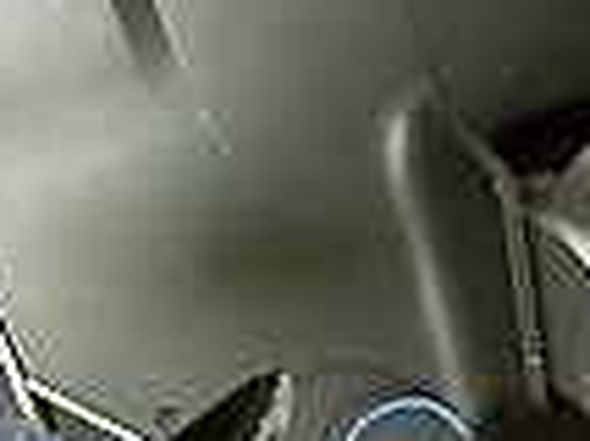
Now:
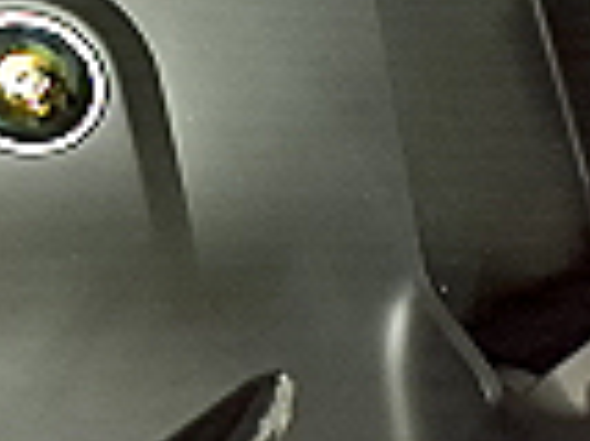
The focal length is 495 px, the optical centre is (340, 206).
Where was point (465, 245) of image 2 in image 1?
[480, 64]
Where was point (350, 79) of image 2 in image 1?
out of view
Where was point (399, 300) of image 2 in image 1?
[402, 110]
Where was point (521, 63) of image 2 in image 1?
out of view
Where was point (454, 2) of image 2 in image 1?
out of view
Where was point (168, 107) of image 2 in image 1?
out of view
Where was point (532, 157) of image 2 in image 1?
out of view
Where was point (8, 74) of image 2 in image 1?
out of view
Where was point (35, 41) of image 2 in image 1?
out of view
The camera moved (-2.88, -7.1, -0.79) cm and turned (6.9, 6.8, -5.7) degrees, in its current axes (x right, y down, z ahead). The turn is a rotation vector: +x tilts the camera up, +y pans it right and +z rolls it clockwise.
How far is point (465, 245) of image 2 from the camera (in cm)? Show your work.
Same point in image 1: (480, 64)
Lens distortion: small
With the camera's turn undone = (480, 64) rotated by (-6.9, -6.8, 5.7) degrees = (425, 140)
Disparity in y = 140 - 245 = -105 px
Pixels from centre = 140 - 206 = -66 px
Depth = (focal length × move down - pixels from centre × move ahead) / disparity = (495 × (-7.1) - (-66) × (-0.79)) / (-105) = (-3514.5 - 52.14) / (-105) = -3566.64 / (-105) = 34.0 cm
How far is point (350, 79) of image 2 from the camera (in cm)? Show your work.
Same point in image 1: out of view, so can't triangulate
Depth by eye ≈ 26.1 cm
